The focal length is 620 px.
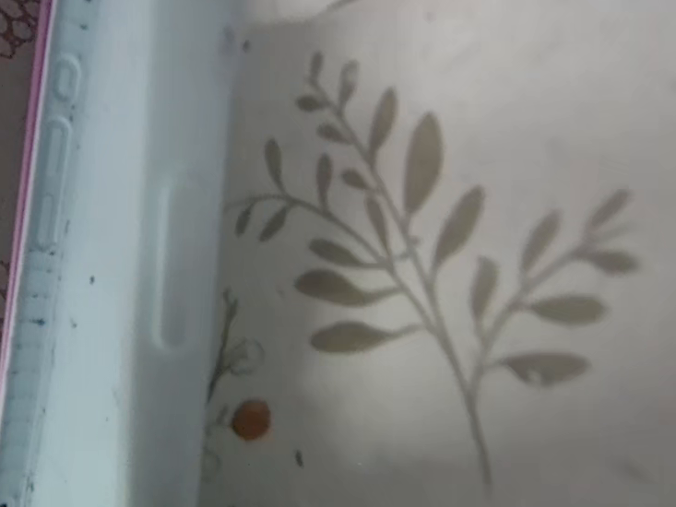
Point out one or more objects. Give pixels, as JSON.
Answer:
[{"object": "pale blue phone case", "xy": [134, 194]}]

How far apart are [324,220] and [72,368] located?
0.209ft

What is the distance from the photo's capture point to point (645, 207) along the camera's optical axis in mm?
73

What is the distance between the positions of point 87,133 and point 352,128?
0.06 metres

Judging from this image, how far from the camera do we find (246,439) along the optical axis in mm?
96

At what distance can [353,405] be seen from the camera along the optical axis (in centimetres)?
8.8

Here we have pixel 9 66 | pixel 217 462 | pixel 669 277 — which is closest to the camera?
pixel 669 277

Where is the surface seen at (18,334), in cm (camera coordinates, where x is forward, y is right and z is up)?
(12.3, -6.9, -1.7)

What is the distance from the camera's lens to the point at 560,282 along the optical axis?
76 millimetres

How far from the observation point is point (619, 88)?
0.07 metres

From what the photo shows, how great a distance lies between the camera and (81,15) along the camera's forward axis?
4.70 inches

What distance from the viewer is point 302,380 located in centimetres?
9.2

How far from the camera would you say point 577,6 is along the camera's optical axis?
7.7 cm

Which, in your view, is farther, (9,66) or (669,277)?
(9,66)

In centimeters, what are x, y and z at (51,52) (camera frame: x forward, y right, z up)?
(11.9, -5.9, 4.0)

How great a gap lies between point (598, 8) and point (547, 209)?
20 mm

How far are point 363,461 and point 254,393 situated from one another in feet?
0.06

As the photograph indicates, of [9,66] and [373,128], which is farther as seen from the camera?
[9,66]
